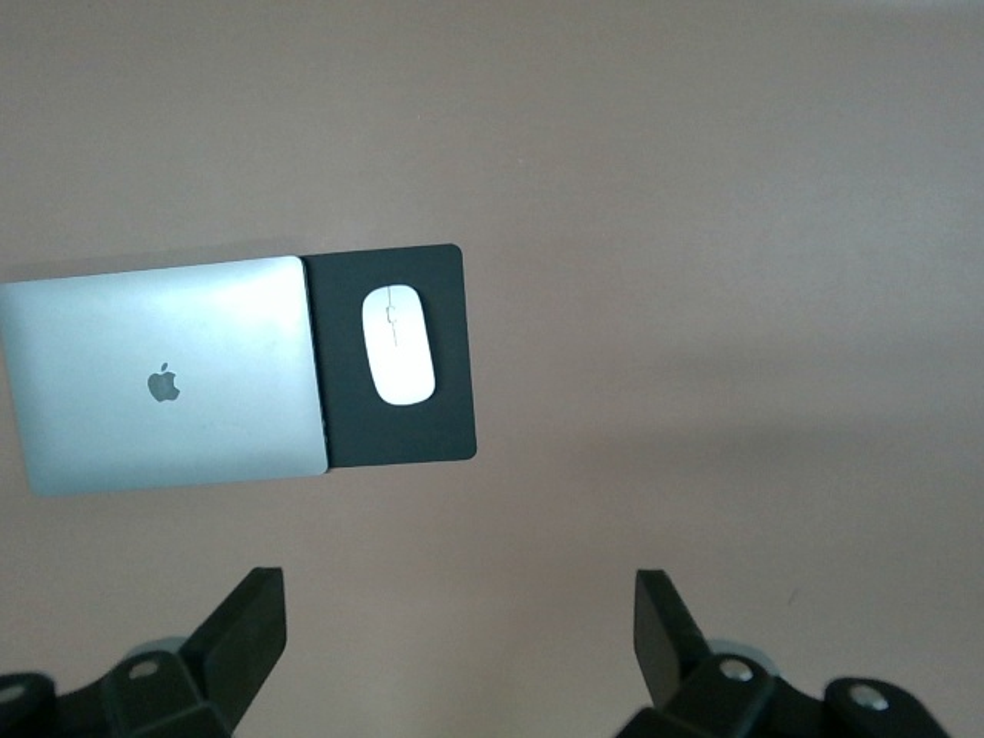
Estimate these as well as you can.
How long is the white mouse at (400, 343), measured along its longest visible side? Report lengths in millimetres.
My estimate is 115 millimetres.

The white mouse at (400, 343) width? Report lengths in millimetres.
Maybe 58 millimetres.

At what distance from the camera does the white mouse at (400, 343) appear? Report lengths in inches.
Looks like 22.0 inches.

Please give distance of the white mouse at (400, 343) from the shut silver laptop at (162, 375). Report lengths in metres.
They're about 0.235 metres apart.

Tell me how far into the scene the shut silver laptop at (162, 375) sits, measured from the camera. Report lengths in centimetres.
I'd estimate 57.2 centimetres.

